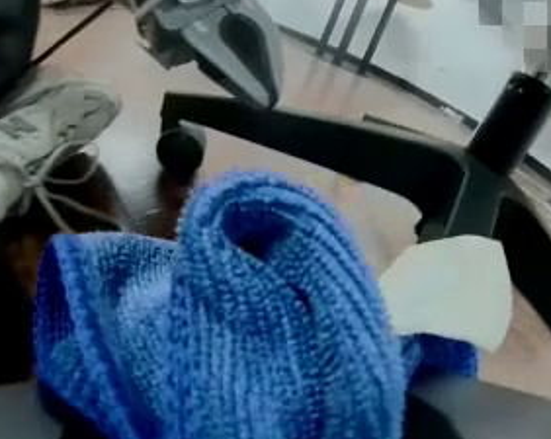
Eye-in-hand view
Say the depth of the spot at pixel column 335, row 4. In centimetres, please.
220.8 centimetres

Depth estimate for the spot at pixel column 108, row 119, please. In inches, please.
11.7 inches

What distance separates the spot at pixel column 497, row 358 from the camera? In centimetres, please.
28.8 centimetres

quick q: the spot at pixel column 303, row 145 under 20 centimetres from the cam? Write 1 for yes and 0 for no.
0

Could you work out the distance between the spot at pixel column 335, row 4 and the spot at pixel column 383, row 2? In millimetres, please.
434 millimetres

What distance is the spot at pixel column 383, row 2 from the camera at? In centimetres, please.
206.1 centimetres

